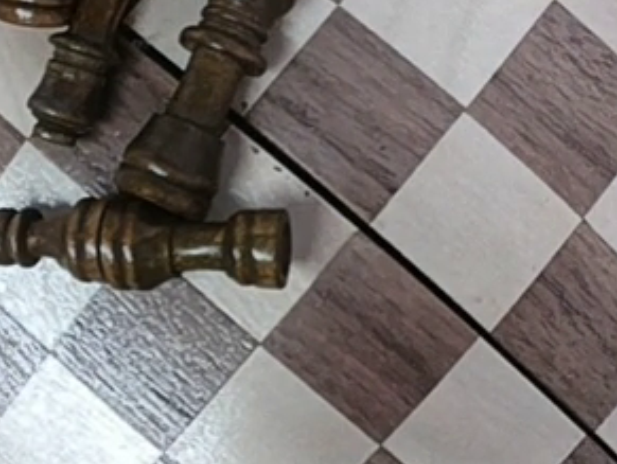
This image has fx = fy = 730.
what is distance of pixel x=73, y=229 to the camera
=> 121 millimeters, roughly.
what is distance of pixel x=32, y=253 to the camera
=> 128 millimeters, roughly.
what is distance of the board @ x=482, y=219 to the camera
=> 134 millimeters, roughly.
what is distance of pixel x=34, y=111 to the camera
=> 124 millimeters, roughly.
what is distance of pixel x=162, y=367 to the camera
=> 137 millimeters, roughly.
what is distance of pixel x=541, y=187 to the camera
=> 133 millimeters, roughly.
